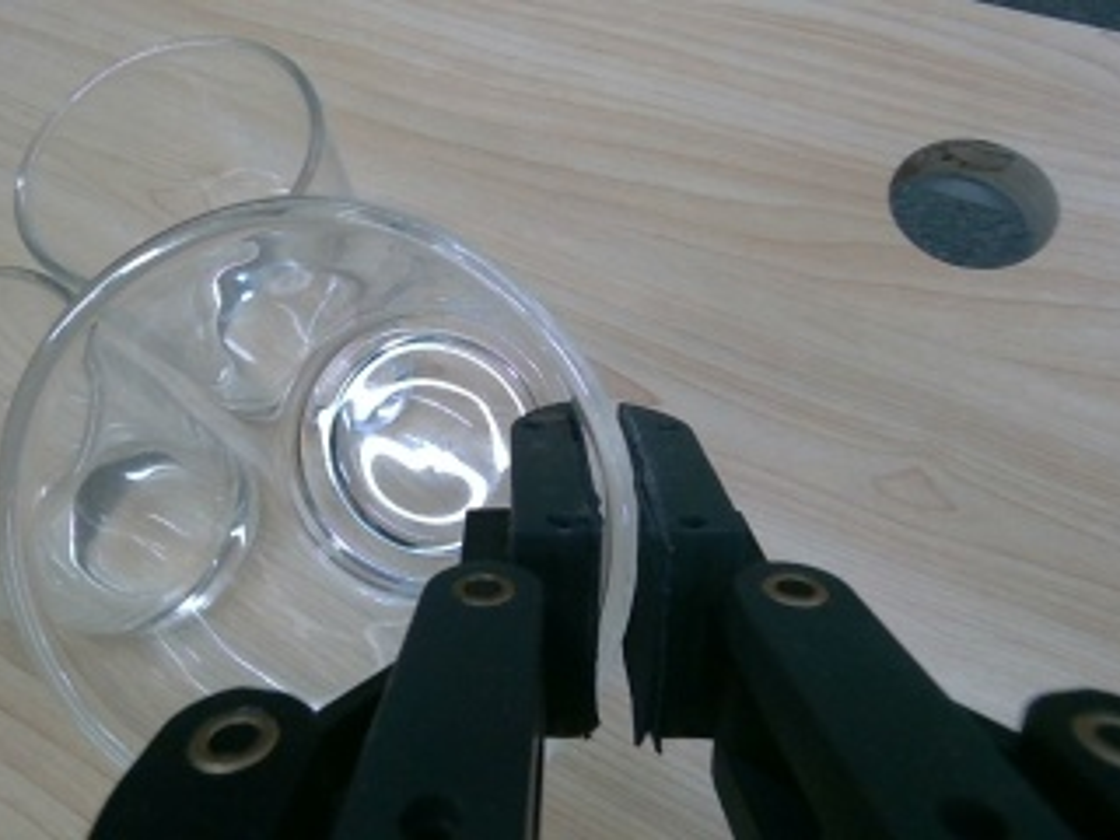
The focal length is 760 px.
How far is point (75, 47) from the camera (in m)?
0.316
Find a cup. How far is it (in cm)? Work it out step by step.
Pixel: (190, 134)
Edge pixels: (17, 201), (317, 96)
Apparent size = √((317 - 17)² + (201 - 96)²) = 318 px
Physical size ≈ 7.3 cm
Depth = focal length · physical size / apparent size = 760 · 7.3 / 318 = 17.4 cm
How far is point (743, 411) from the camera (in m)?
0.221
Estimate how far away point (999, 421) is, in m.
0.210
